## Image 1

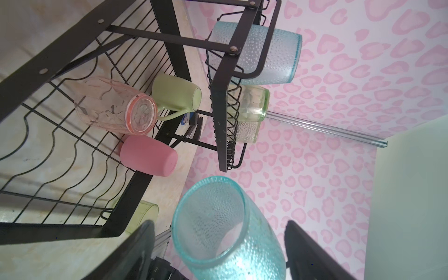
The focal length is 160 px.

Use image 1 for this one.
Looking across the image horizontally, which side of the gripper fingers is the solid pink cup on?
left
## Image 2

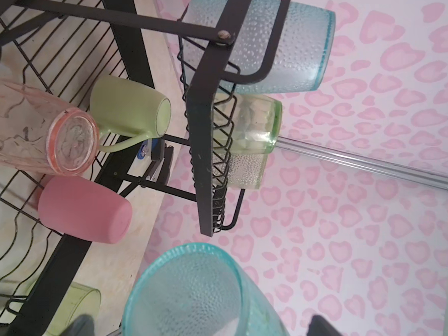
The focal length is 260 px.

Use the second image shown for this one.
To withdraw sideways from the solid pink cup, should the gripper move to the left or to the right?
right
